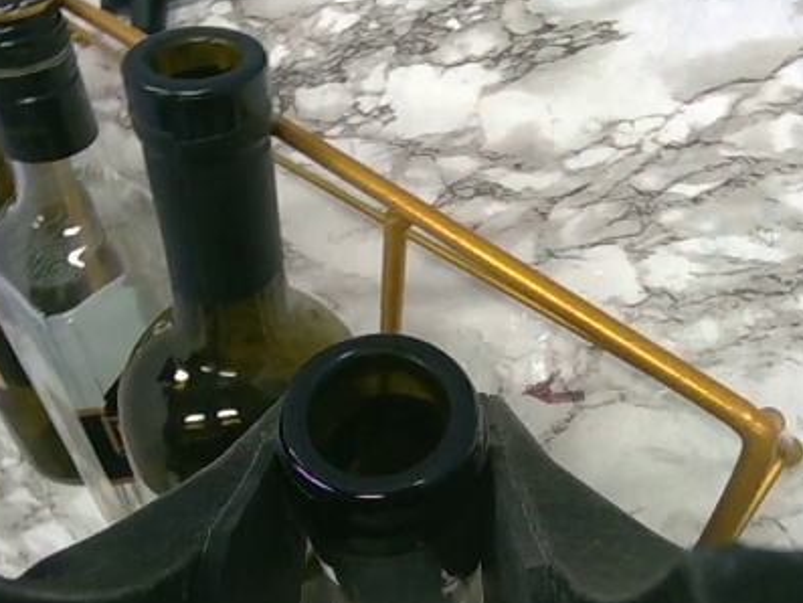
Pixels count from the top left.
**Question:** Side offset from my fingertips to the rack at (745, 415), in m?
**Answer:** Right: 0.05 meters

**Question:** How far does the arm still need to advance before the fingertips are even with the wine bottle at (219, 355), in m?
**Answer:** 0.04 meters

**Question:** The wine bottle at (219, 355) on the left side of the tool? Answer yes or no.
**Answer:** Yes

